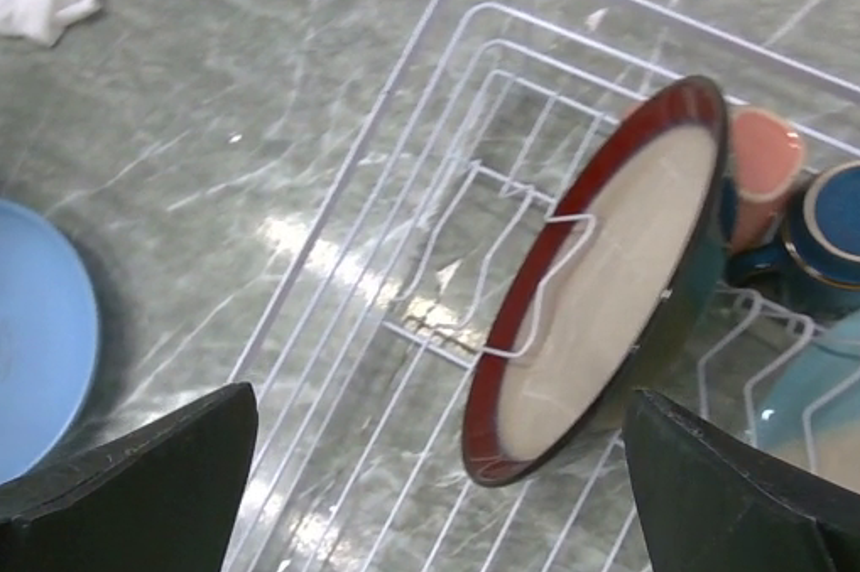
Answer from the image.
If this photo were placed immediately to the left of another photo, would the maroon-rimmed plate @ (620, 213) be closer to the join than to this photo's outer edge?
yes
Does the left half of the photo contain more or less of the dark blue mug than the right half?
less
